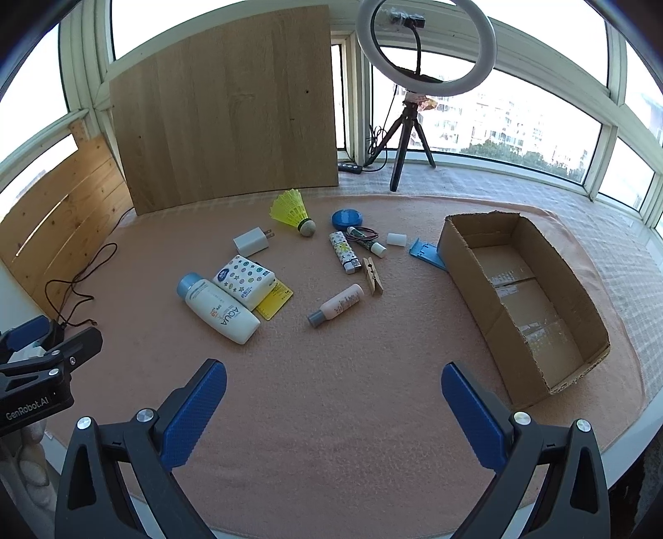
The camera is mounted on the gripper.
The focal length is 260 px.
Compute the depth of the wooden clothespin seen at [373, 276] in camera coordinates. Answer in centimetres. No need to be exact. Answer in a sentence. From where the picture was taken, the wooden clothespin seen at [373, 276] is about 33 centimetres away.
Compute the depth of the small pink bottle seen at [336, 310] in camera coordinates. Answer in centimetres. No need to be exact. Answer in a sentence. From where the picture was taken, the small pink bottle seen at [336, 310] is about 29 centimetres away.
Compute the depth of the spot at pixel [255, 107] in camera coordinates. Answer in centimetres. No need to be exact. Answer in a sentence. From where the picture was taken, the spot at pixel [255, 107] is about 40 centimetres away.
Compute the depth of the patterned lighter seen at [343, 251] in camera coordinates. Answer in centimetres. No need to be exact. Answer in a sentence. From where the picture was taken, the patterned lighter seen at [343, 251] is about 36 centimetres away.
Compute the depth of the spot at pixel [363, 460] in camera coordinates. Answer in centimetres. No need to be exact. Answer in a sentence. From where the picture was taken, the spot at pixel [363, 460] is about 20 centimetres away.
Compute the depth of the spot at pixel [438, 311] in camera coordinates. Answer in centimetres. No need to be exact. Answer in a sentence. From where the picture was taken, the spot at pixel [438, 311] is about 30 centimetres away.
